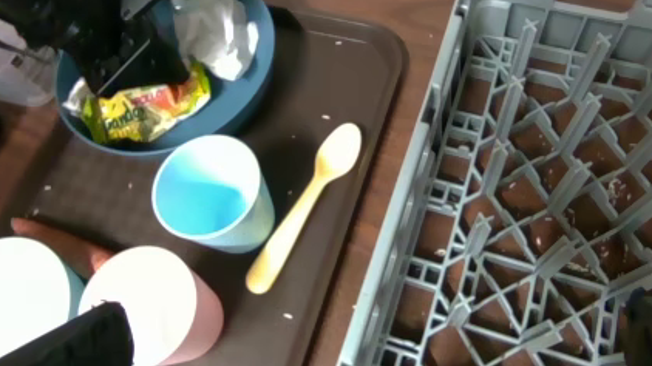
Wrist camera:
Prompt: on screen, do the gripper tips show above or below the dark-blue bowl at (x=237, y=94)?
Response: In the 2D image, the gripper tips are below the dark-blue bowl at (x=237, y=94).

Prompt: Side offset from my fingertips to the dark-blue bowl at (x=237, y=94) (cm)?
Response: 12.2 cm to the left, more or less.

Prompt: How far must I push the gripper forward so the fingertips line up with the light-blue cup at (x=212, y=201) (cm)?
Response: Roughly 27.0 cm.

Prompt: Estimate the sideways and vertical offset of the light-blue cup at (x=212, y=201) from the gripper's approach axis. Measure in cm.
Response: Go 12.3 cm to the left and 12.1 cm down.

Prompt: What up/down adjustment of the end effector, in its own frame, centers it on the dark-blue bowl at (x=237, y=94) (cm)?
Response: The gripper's vertical error to the dark-blue bowl at (x=237, y=94), expressed in its own frame, is 6.6 cm down.

